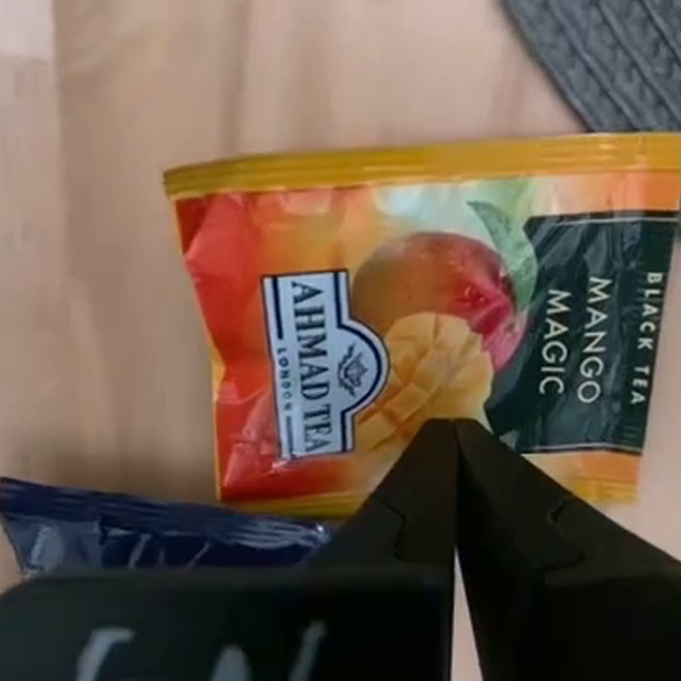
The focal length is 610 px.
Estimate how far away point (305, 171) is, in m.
0.071
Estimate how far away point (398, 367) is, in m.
0.082
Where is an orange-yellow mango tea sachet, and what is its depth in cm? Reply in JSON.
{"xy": [428, 280], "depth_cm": 7.8}
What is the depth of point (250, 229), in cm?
7.3
